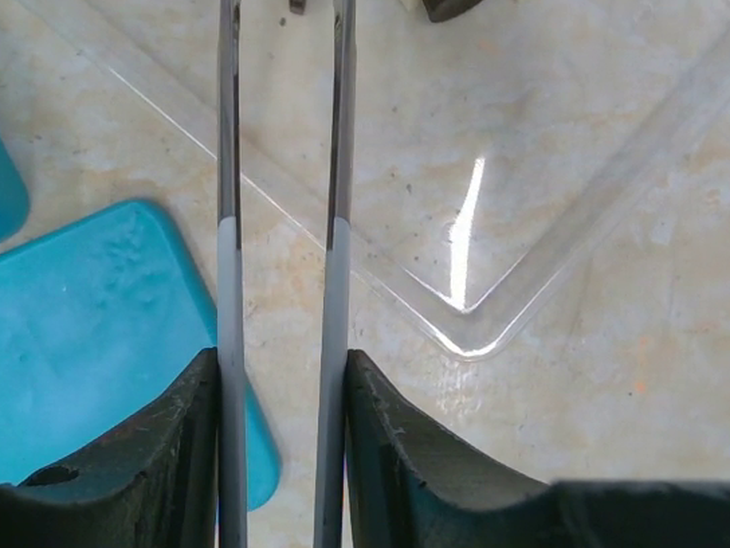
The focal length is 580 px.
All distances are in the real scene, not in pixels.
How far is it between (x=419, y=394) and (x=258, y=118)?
172 millimetres

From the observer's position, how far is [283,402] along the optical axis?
1.054 ft

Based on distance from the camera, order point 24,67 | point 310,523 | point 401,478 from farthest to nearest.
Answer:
1. point 310,523
2. point 24,67
3. point 401,478

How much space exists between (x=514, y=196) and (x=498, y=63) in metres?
0.068

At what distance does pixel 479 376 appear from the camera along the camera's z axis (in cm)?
32.6

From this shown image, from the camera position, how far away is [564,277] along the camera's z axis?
32.1 centimetres

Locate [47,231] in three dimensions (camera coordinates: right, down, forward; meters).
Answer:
(-0.174, -0.023, 0.301)

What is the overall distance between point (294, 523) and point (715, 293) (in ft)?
0.861

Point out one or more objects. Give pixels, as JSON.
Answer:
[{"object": "clear plastic tray", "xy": [538, 222]}]

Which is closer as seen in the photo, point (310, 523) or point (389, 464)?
point (389, 464)

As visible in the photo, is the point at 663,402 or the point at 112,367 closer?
the point at 112,367

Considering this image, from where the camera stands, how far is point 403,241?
0.313 meters

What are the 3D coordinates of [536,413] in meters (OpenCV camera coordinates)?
(0.093, 0.077, 0.330)

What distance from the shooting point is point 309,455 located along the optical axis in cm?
32.6

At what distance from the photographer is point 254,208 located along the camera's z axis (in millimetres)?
306

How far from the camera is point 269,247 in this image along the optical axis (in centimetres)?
30.9

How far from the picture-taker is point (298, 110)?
301 millimetres
